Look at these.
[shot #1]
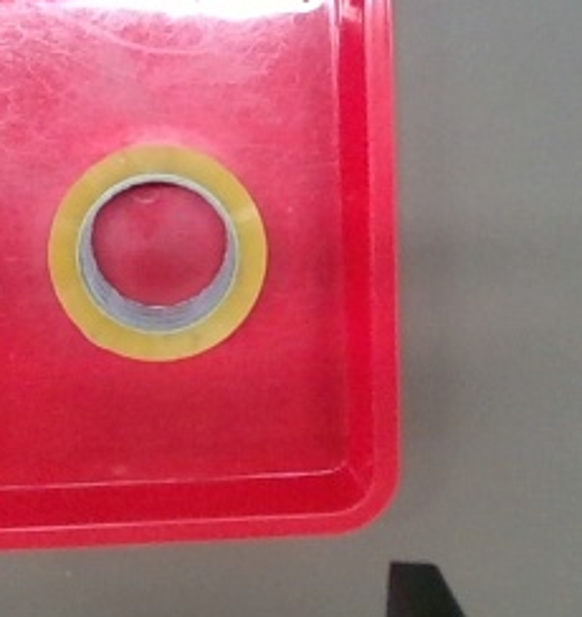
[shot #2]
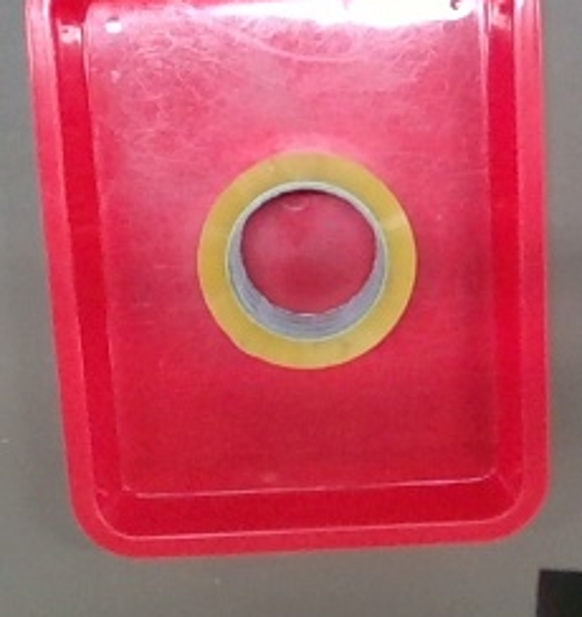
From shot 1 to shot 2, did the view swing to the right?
No

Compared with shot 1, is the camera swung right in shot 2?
No

